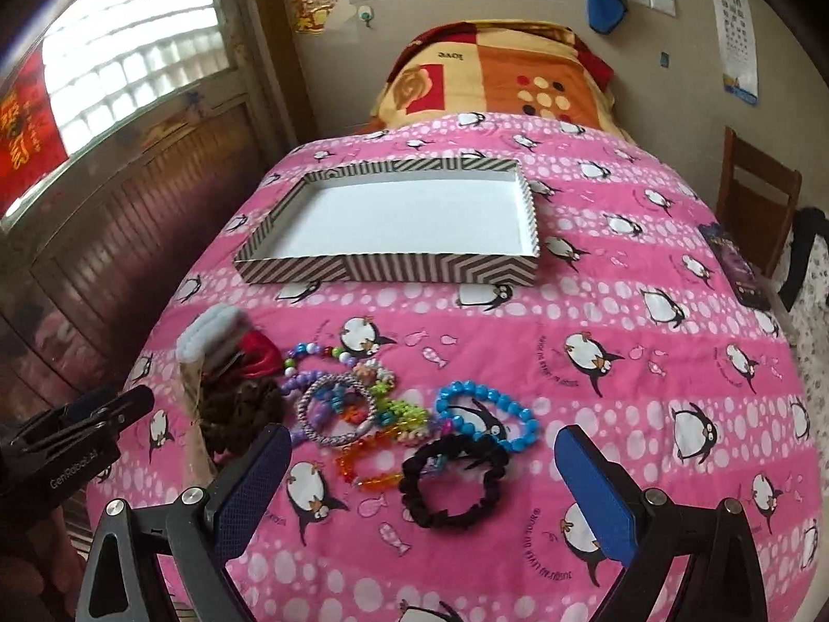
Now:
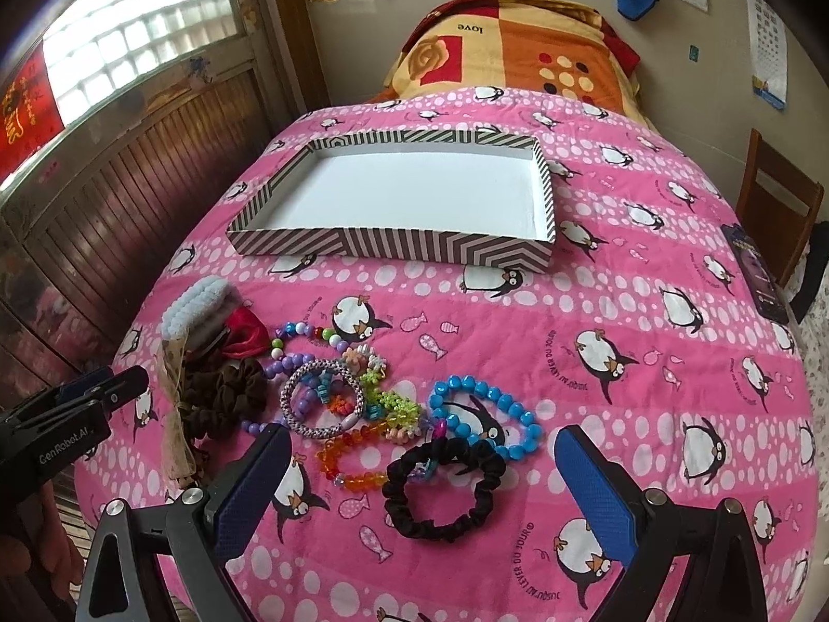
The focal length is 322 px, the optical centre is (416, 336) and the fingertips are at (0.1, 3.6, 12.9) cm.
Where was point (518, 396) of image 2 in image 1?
[515, 396]
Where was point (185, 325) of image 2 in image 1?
[201, 349]
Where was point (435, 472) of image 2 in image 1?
[445, 468]
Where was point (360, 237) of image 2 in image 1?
[362, 263]
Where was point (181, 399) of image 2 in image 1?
[201, 416]
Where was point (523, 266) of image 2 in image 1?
[512, 280]
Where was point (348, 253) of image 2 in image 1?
[351, 278]
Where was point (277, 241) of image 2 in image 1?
[283, 269]
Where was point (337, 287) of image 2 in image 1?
[343, 310]
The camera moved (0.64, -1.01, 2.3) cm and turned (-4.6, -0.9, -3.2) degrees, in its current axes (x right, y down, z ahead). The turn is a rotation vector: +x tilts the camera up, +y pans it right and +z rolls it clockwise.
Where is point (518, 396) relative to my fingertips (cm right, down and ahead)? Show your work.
Same point in image 1: (515, 396)
Lens distortion: small
Without the rotation = (515, 396) rotated by (4.6, 0.9, 3.2) degrees = (517, 375)
Disparity in y = 375 - 396 = -21 px
Pixels from centre = 375 - 336 = 39 px
Depth = (focal length * move down - pixels from centre * move ahead) / disparity = (322 * (-1.01) - 39 * 2.3) / (-21) = (-325.22 - 89.7) / (-21) = -414.92 / (-21) = 19.8 cm
Right of the camera ≈ 6.5 cm
Down from the camera ≈ 3.9 cm
From the fingertips = (right, down, depth) - fingertips = (6.5, 3.9, 19.8) - (0.1, 3.6, 12.9) = (6.4, 0.3, 6.9) cm
Between the fingers? no
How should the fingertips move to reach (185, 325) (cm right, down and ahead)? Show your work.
Same point in image 1: (201, 349)
Lens distortion: too large to triangulate
Depth ≈ 21.6 cm
Right of the camera ≈ -19.2 cm
Down from the camera ≈ -0.9 cm
From the fingertips = (right, down, depth) - fingertips = (-19.2, -0.9, 21.6) - (0.1, 3.6, 12.9) = (-19.3, -4.5, 8.7) cm
Between the fingers? no
